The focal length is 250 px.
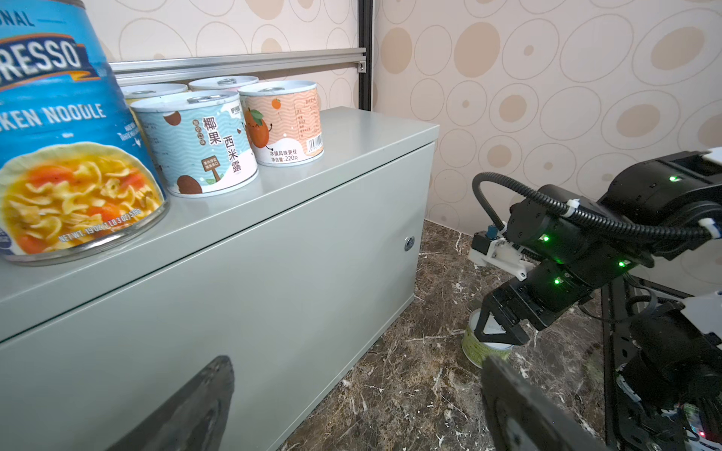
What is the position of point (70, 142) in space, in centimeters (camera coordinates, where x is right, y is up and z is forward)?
(-14.1, 3.8, 12.2)

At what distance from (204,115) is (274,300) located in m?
0.16

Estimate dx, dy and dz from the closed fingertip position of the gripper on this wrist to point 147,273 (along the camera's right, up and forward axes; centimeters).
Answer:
(-13.3, 2.2, 6.5)

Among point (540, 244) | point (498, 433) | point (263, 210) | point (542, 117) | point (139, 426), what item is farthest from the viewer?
point (542, 117)

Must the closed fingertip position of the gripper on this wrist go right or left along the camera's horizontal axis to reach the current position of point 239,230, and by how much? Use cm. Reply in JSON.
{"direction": "left", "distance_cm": 9.1}

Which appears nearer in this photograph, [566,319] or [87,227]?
[87,227]

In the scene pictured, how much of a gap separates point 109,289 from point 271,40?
1.910 ft

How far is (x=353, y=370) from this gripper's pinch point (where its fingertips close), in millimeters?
393

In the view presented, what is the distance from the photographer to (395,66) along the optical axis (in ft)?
2.46

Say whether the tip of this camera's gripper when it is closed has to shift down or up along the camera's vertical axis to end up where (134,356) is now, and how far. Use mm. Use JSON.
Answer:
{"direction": "down", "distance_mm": 33}

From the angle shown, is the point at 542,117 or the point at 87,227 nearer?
the point at 87,227

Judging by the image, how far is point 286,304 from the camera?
0.872 ft

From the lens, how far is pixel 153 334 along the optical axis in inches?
6.94

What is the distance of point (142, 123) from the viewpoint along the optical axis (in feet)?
0.57

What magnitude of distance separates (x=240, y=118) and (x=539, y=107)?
26.31 inches

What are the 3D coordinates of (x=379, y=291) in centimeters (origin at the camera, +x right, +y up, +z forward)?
(3.5, -10.2, 41.6)

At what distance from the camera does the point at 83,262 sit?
0.14 metres

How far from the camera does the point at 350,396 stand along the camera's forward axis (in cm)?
40.7

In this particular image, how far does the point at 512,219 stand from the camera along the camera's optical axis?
310mm

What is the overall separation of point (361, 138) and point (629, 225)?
28.4 centimetres

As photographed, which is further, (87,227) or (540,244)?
(540,244)

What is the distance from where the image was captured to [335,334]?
1.188 feet

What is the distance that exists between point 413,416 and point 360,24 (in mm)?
895

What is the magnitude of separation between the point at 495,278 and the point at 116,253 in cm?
66.5

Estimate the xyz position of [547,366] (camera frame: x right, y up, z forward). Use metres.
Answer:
(0.333, -0.230, 0.439)

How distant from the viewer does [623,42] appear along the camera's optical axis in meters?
0.47

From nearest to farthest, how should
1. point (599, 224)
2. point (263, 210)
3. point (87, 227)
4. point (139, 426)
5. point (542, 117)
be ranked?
point (139, 426), point (87, 227), point (263, 210), point (599, 224), point (542, 117)
